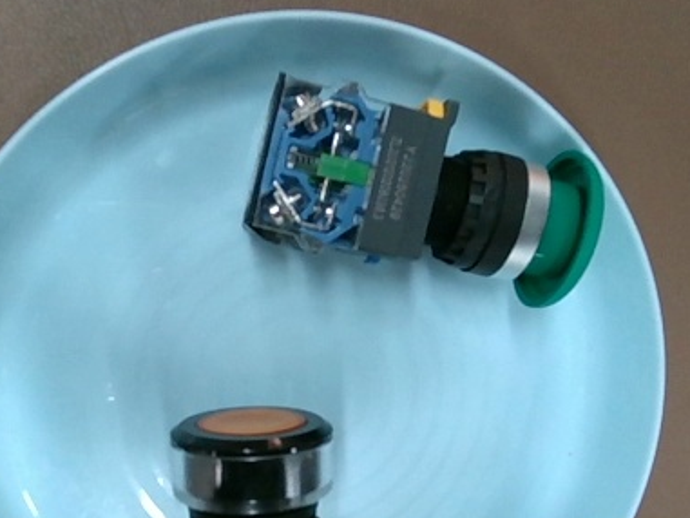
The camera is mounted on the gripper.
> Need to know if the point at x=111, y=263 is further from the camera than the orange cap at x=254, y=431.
Yes
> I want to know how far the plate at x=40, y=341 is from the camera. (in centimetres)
Around 16.7 cm.
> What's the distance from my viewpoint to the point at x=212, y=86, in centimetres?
I'd estimate 16.8 cm.
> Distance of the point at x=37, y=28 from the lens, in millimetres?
Roughly 166 mm.
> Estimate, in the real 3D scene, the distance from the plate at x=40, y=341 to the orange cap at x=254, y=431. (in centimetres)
Just about 6.2 cm.
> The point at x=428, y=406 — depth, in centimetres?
Roughly 19.0 cm.
